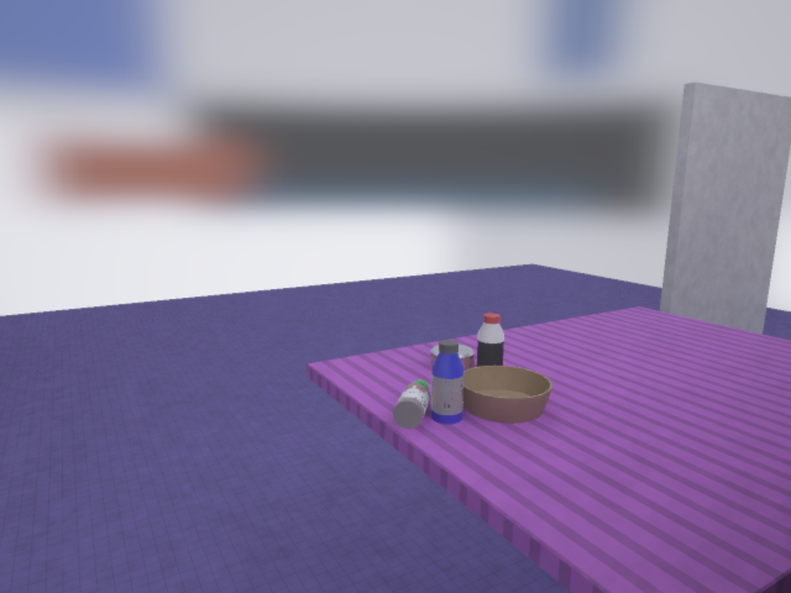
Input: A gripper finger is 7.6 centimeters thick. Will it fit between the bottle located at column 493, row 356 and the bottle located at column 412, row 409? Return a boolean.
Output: true
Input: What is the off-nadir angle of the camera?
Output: approx. 78°
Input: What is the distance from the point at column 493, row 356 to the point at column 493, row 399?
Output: approx. 19.9 centimeters
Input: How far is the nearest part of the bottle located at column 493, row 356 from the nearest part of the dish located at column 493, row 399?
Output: approx. 5.4 centimeters
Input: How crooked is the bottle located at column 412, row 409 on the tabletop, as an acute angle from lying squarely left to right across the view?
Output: approx. 77°
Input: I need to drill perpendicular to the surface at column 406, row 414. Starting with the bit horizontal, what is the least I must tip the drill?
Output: approx. 0°
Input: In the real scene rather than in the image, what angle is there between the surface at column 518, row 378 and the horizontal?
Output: approx. 76°
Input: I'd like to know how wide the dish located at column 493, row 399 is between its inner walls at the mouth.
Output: approx. 14.3 centimeters
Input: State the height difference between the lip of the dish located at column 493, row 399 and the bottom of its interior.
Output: approx. 4.0 centimeters
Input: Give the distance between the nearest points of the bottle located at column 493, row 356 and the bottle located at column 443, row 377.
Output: approx. 17.1 centimeters
